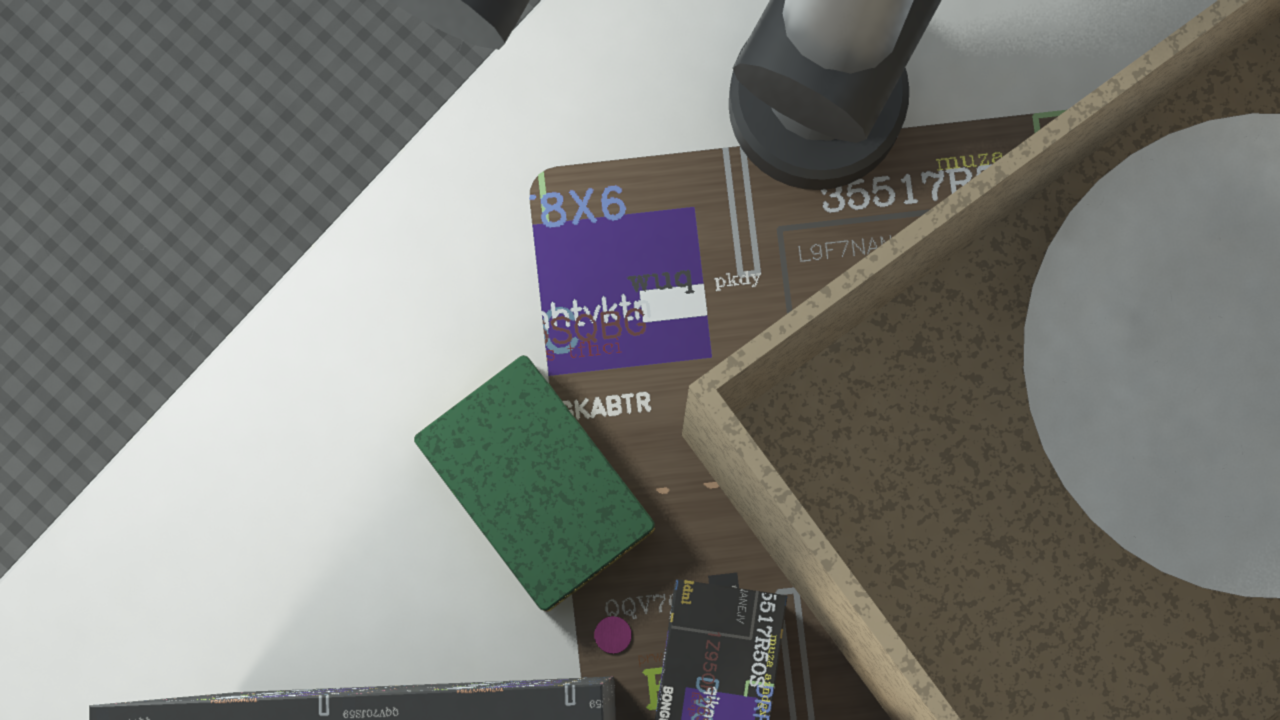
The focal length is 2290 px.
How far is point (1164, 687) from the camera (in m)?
1.164
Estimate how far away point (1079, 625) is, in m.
1.168
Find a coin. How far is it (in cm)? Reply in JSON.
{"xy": [613, 634], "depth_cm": 116.9}
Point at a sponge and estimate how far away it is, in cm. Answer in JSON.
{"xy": [534, 483], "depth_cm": 115.1}
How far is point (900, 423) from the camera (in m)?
1.181
